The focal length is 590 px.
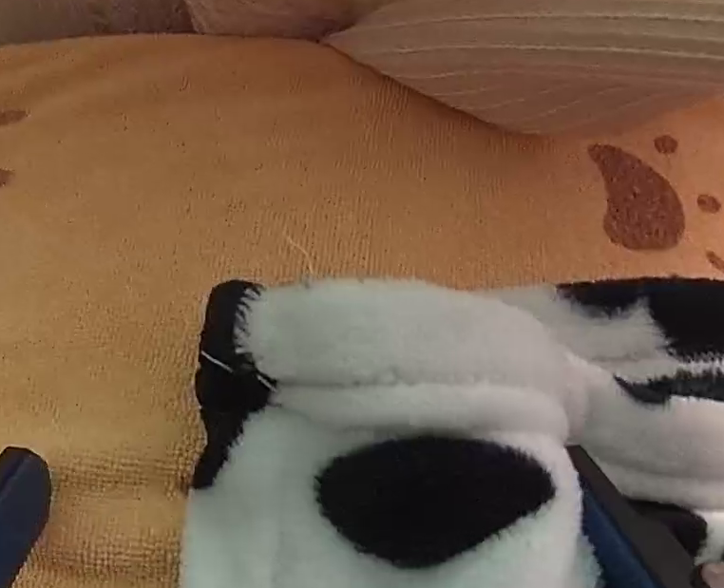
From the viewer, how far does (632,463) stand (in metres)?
0.106

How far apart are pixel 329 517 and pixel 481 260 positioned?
0.071m

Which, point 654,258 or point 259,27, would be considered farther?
point 259,27

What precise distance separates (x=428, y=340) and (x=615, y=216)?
8.4 centimetres

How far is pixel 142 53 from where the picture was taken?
6.02 inches

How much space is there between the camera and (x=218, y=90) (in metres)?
0.149

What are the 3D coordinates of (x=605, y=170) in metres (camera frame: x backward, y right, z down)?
(-0.156, 0.072, -0.035)

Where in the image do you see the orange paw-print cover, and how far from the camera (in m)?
(133,245), 0.123 m

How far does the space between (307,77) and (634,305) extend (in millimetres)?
105

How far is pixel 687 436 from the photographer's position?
10.4 centimetres

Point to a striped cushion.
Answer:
[684, 46]

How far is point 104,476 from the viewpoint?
0.325 ft

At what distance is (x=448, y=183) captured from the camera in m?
0.144

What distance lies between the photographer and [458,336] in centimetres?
9.7

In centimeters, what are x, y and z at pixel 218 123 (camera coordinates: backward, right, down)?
(-14.3, -3.7, -4.4)

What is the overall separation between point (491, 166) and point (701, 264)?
68 mm

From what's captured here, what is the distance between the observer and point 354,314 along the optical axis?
0.097 metres

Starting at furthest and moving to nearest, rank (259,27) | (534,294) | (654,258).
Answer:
(259,27) → (654,258) → (534,294)

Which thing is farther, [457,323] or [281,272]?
[281,272]
